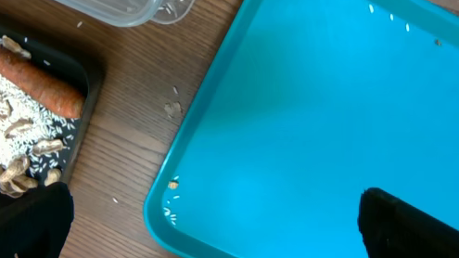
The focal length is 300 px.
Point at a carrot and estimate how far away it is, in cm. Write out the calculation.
Pixel: (47, 90)
Edge pixels: (13, 83), (27, 60)
Apparent size = √((27 - 13)² + (83 - 60)²) = 27 px
Real size ≈ 2.3 cm
Distance from the camera = focal length × real size / apparent size = 300 × 2.3 / 27 = 25.6 cm
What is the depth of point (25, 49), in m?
0.266
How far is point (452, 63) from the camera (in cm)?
24.3
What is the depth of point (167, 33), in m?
0.258
